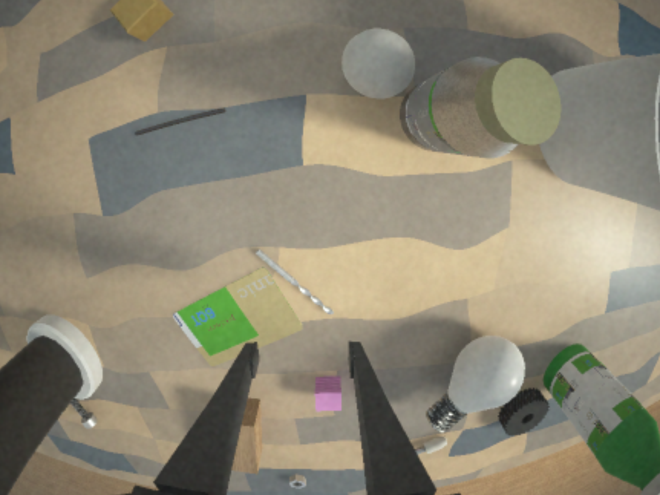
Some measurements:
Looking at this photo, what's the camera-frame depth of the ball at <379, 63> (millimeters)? Looks like 141 millimeters.
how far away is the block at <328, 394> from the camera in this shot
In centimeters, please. It's roughly 22.6 centimeters from the lens.
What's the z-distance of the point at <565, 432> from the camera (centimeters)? Looks like 29.4 centimeters.
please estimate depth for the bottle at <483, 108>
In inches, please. It's 3.8 inches away.
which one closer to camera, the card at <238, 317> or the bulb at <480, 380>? The bulb is closest.
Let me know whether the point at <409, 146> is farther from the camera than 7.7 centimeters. yes
